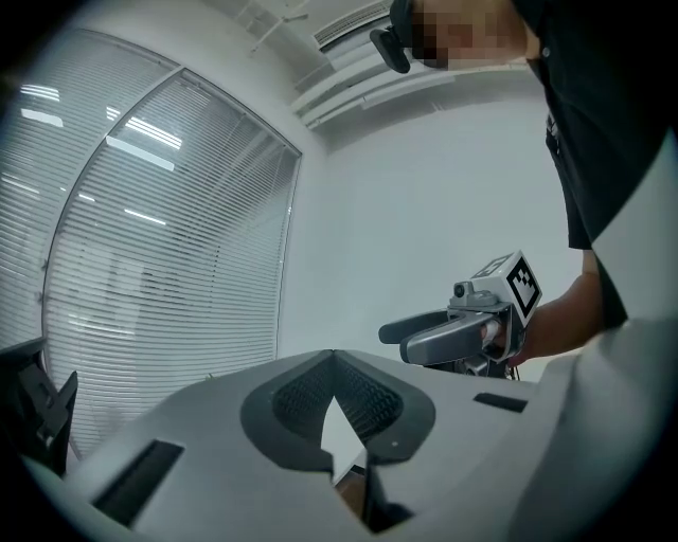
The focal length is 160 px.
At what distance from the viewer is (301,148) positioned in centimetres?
114.6

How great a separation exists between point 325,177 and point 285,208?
24.43 inches

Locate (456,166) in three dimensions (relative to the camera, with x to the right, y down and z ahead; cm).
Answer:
(78.5, -70.5, 81.3)

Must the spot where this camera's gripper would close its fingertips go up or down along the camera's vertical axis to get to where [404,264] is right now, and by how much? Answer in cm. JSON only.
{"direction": "up", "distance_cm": 9.7}

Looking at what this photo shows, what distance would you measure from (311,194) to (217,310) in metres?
1.083

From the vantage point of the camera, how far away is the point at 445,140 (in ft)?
2.851

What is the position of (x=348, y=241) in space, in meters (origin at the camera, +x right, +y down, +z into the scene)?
(0.064, -0.209, 1.106)

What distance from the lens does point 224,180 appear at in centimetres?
68.7

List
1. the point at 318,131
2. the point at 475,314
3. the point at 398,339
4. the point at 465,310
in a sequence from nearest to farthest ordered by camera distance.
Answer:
the point at 475,314 → the point at 465,310 → the point at 398,339 → the point at 318,131

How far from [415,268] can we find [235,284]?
0.977m

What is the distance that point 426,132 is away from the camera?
3.138ft

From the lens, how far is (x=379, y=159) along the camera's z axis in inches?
44.25

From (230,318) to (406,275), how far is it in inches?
38.05

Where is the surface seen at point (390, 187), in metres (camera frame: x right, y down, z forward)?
(0.365, -0.595, 1.029)

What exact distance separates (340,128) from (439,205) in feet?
4.925

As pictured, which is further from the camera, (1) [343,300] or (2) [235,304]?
(1) [343,300]

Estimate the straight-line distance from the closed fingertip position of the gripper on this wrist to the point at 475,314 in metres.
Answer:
0.140

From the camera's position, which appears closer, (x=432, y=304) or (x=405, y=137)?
(x=432, y=304)

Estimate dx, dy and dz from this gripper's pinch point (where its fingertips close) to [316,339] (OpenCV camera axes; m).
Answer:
(-0.160, 0.403, 0.911)

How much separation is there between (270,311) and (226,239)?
0.473 meters

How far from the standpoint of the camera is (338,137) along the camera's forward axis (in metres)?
1.442

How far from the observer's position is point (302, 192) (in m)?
1.155

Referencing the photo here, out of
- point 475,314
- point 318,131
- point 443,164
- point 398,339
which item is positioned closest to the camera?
point 475,314

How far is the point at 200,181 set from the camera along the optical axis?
22.85 inches

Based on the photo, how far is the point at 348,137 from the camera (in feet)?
4.495

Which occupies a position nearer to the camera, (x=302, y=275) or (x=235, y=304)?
(x=235, y=304)

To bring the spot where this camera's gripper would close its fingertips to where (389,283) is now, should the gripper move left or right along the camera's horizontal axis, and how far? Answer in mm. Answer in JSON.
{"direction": "right", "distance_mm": 289}
